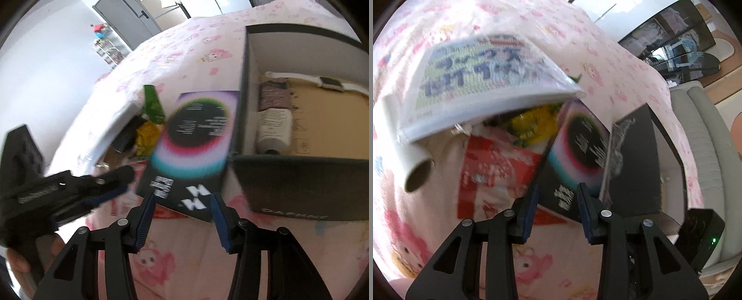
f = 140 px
### How far does the camera sit from the bottle at [274, 131]? Round it. Reply in plain English.
Roughly 11 cm.

### How far into the scene is the bed at [185, 58], counting from the camera? Round it. Reply in plain English.
The bed at [185, 58] sits about 38 cm away.

### Is it the case that the point at [158, 182] lies farther from the camera than the point at [84, 70]?
Nope.

